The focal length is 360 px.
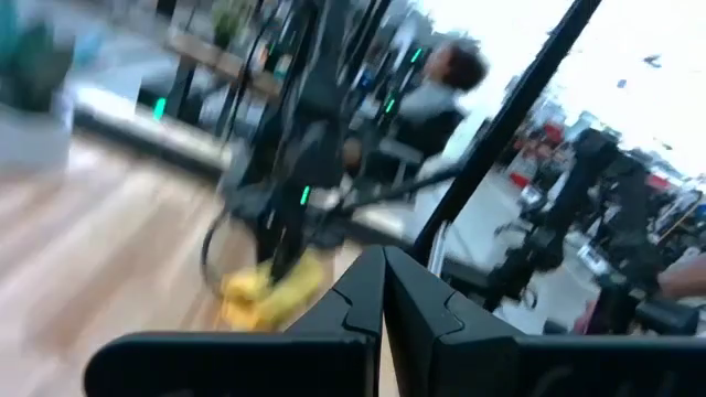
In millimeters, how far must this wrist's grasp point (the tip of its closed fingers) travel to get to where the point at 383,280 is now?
28

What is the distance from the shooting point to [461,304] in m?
0.068

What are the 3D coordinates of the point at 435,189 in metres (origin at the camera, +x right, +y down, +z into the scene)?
(0.155, -0.025, 0.697)

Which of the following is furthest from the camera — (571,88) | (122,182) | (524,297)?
(571,88)

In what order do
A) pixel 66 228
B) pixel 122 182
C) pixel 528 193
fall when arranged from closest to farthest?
pixel 66 228
pixel 122 182
pixel 528 193

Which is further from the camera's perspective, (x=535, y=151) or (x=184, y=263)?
(x=535, y=151)

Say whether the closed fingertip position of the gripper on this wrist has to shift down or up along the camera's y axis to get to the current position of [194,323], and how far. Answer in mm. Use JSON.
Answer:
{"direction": "down", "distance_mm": 123}

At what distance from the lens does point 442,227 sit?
72.5 cm

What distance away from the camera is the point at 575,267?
13.921 ft

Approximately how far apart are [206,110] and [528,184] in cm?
489.0

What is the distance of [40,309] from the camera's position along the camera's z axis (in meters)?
0.347

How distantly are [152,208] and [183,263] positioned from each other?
0.408ft

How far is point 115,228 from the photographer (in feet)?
1.562

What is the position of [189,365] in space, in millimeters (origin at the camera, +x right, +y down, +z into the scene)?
(-16, 16, 34)

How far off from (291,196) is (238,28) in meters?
1.690

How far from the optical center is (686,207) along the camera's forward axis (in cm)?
403.6

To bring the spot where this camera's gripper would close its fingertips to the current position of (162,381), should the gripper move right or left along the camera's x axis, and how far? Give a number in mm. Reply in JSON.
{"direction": "left", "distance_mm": 29}

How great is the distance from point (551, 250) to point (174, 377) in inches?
32.75

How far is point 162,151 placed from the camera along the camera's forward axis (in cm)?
67.3

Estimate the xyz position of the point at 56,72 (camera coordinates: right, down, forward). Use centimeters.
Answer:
(-37.0, -16.1, 43.8)

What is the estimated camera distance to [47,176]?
500mm

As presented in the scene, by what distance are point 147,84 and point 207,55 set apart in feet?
1.863

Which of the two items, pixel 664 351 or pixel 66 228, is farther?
pixel 66 228

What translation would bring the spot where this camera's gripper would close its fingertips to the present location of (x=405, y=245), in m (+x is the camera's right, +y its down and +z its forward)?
(0.098, 0.075, 0.665)

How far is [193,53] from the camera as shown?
60.53 inches

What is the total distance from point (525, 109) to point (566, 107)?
16.709 feet

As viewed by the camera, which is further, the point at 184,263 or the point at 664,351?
the point at 184,263
